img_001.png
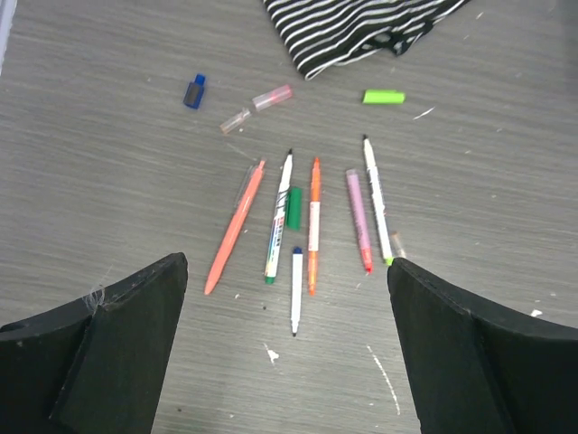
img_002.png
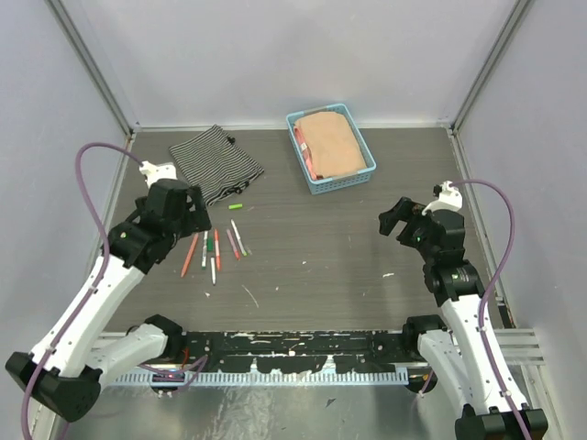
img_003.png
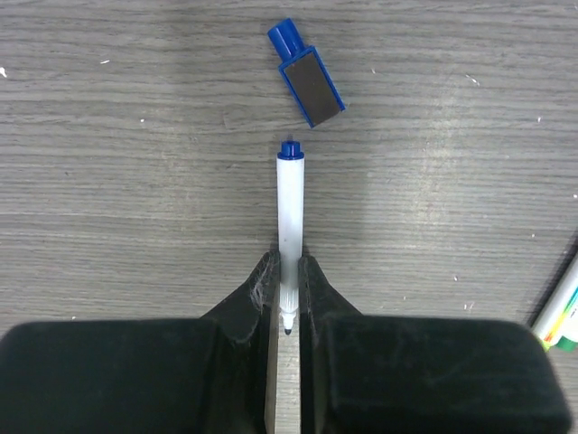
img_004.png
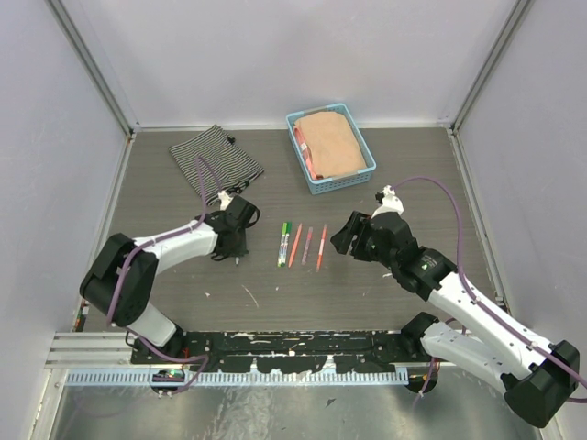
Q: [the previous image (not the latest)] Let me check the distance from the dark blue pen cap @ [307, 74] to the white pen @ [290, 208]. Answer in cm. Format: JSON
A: {"answer_cm": 4.8}
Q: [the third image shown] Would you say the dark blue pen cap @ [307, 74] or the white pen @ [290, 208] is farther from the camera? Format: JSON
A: {"answer": "white pen"}
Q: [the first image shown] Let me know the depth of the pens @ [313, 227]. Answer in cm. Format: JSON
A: {"answer_cm": 35.1}
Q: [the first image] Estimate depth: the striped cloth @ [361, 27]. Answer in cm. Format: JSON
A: {"answer_cm": 33.7}
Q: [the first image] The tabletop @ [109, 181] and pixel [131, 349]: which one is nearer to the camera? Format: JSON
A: {"answer": "pixel [131, 349]"}
